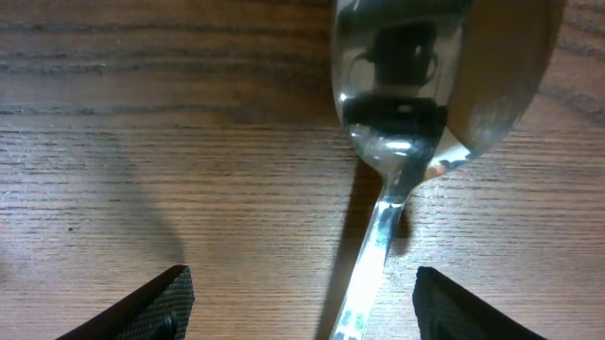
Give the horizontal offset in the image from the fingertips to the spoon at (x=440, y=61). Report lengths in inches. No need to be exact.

From here, 1in right.

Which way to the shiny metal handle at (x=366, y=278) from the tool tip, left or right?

It's right for the shiny metal handle at (x=366, y=278).

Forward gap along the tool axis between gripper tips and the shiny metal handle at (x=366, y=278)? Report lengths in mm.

Estimated 6mm.

